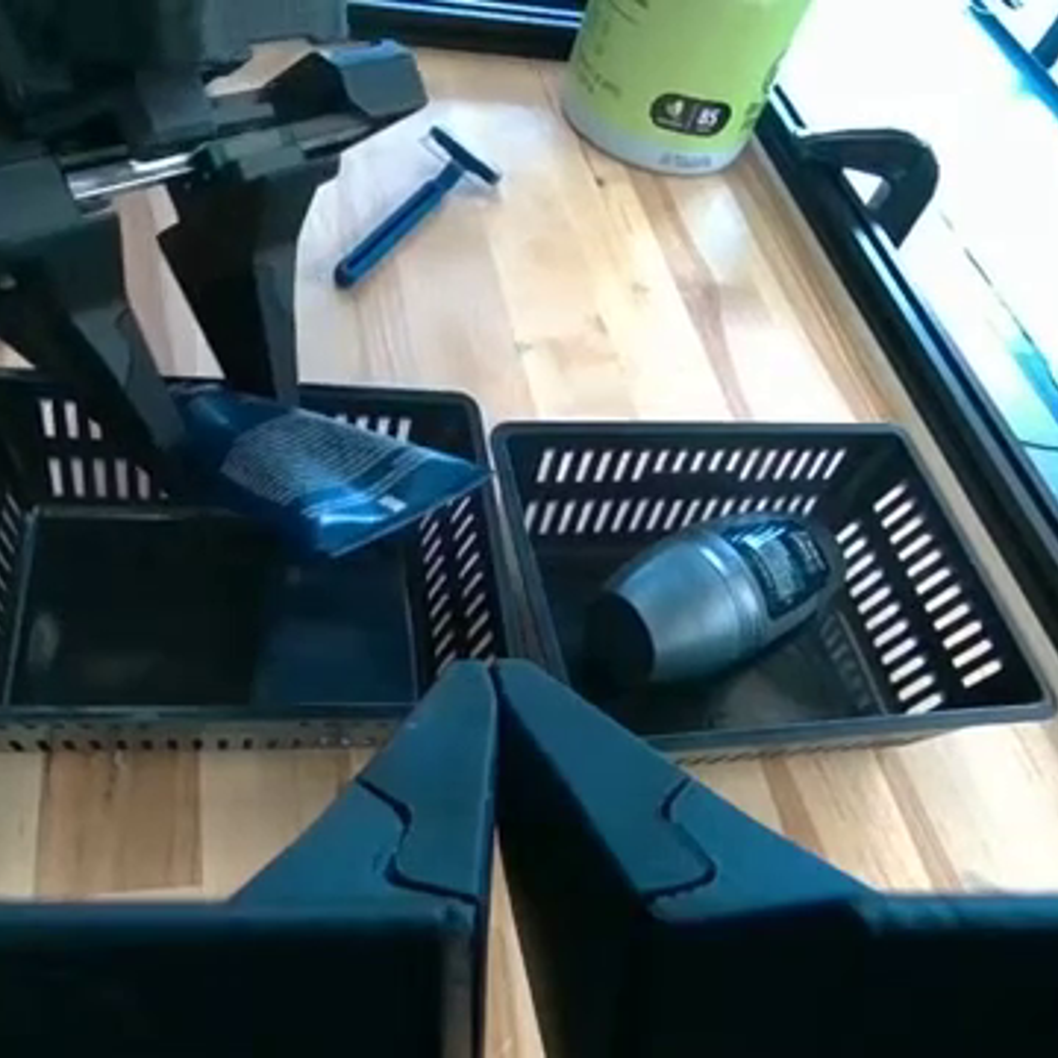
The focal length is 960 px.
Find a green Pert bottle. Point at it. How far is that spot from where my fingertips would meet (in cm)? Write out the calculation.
Where the fingertips would meet: at (506, 694), depth ≈ 10.9 cm
Green Pert bottle: at (671, 72), depth ≈ 45.7 cm
Forward = object depth − fingertip depth = 45.7 − 10.9 = 34.8 cm
Right of the fingertips ≈ 11.4 cm
Down from the fingertips ≈ -23.9 cm
Distance = √(forward² + right² + down²) = √(34.8² + 11.4² + (-23.9)²) = 43.7 cm
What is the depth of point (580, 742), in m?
0.081
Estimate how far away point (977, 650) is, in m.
0.298
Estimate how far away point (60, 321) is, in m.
0.216
